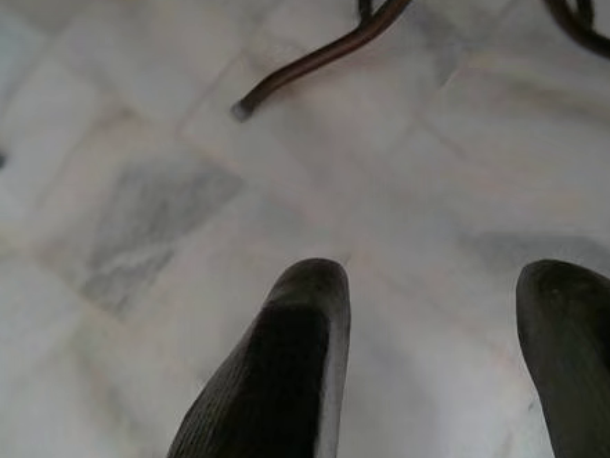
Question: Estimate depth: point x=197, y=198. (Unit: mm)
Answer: 786mm

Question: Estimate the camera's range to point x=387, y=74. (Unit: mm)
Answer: 783mm

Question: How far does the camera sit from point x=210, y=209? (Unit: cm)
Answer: 77.6cm

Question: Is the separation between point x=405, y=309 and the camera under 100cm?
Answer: Yes

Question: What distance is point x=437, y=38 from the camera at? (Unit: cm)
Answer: 78.6cm

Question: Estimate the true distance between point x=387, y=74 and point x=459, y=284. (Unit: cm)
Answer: 31.7cm

